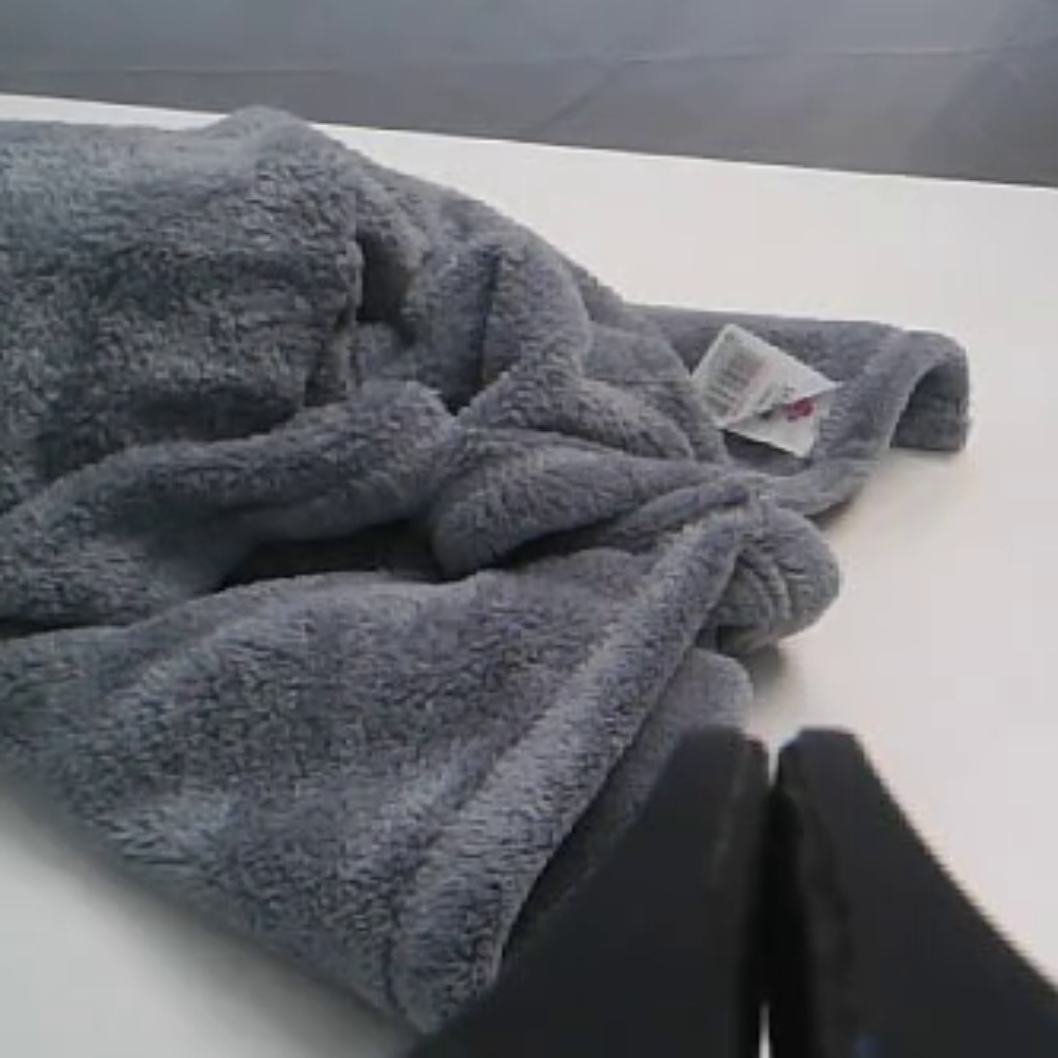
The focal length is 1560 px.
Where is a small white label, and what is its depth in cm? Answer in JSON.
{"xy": [757, 389], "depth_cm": 47.3}
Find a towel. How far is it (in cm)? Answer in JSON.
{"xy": [332, 548], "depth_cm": 38.0}
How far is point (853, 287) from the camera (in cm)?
59.0
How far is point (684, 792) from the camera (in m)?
0.11
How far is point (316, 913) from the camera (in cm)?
29.8
